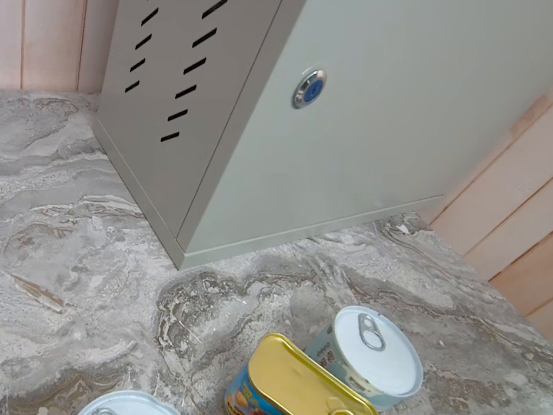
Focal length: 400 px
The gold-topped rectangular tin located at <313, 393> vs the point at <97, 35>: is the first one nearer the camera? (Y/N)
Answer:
Y.
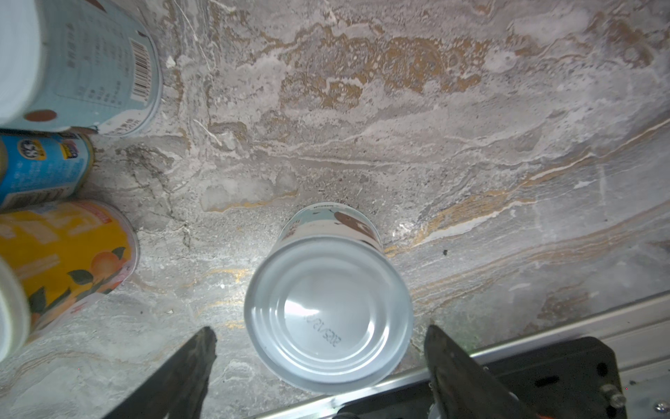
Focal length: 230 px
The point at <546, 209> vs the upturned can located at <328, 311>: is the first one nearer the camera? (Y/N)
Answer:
N.
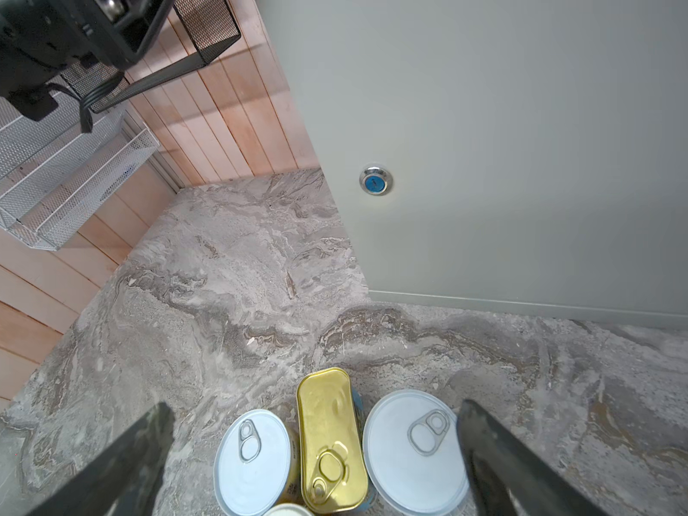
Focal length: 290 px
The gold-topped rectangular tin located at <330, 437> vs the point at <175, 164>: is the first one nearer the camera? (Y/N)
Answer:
Y.
